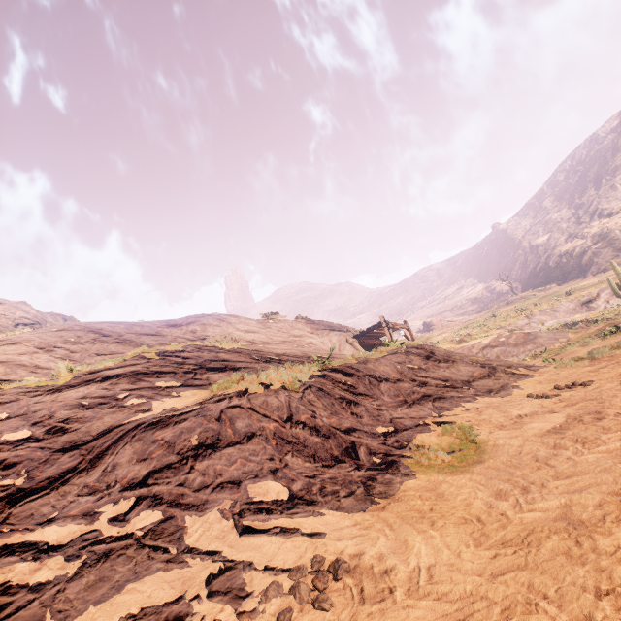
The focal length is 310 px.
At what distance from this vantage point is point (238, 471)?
13.0 feet

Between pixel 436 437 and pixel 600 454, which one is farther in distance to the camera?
pixel 436 437

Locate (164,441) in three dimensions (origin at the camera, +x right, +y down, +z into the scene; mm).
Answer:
(-2039, 1822, 4336)

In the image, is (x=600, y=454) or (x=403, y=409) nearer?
(x=600, y=454)

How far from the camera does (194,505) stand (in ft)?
11.3

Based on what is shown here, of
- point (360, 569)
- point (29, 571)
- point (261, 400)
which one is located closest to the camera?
point (360, 569)

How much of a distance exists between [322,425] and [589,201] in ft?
301

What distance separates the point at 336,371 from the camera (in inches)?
295

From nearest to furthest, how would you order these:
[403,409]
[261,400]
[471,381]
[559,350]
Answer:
1. [261,400]
2. [403,409]
3. [471,381]
4. [559,350]

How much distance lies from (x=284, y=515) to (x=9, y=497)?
139 inches

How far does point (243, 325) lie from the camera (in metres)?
16.5

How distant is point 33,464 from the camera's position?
447cm

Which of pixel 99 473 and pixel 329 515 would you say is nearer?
pixel 329 515

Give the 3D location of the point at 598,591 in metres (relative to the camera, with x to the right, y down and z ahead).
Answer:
(1.68, 1.64, 1.81)

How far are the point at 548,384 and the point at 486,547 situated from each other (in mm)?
7440

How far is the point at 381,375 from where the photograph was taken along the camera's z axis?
7852mm

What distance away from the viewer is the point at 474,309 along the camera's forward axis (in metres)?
73.2

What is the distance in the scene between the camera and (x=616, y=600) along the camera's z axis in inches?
67.4

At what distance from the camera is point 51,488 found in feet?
13.0

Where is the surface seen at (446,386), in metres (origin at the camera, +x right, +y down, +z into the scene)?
(3.62, 2.02, 8.25)

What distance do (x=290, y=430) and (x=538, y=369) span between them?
9276 mm

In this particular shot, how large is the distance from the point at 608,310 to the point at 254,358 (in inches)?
1342

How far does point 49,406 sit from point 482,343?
23.8 meters
